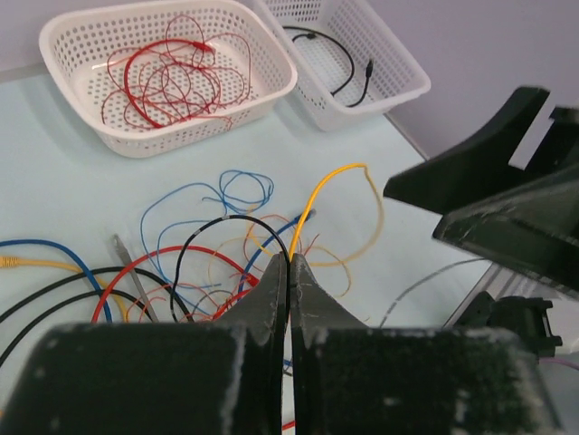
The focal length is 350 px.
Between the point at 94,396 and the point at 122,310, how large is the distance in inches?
18.06

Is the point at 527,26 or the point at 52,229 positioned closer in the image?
the point at 52,229

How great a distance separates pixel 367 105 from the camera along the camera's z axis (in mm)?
600

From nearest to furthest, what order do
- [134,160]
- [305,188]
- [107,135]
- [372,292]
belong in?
[107,135] < [134,160] < [372,292] < [305,188]

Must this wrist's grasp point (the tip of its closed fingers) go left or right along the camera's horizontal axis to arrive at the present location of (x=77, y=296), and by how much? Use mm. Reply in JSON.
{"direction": "left", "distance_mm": 249}

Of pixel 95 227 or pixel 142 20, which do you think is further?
pixel 142 20

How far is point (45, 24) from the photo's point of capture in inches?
19.03

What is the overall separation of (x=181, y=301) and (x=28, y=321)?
16.8cm

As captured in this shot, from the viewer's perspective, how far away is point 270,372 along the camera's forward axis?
50 millimetres

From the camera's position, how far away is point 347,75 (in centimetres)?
77.8

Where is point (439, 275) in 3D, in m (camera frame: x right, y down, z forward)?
(0.261, 0.097, 0.627)

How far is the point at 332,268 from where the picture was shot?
1.848 ft

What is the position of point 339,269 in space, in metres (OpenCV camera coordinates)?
(0.075, 0.079, 0.567)

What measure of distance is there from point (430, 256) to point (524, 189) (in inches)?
19.57

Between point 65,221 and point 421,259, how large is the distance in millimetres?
558

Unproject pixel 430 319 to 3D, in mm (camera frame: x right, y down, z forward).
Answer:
(227, 164, 581)

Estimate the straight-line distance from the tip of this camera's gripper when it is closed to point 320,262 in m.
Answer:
0.417

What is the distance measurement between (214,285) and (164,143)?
8.65 inches

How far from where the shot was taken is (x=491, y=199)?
0.170 m

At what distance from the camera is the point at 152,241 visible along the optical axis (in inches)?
19.15

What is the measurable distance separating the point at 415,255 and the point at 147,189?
18.04 inches

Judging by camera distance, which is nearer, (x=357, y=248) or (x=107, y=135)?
(x=107, y=135)

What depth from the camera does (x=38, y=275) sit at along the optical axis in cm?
42.3

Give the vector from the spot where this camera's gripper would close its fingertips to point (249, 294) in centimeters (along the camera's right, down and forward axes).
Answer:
(-1.0, 0.3, -5.0)

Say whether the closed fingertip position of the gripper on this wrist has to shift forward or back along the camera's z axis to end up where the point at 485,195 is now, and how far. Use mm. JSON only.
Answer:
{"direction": "forward", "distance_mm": 94}

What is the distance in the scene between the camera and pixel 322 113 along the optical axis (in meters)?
0.636

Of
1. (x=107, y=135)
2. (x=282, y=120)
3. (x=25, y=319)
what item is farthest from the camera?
(x=282, y=120)
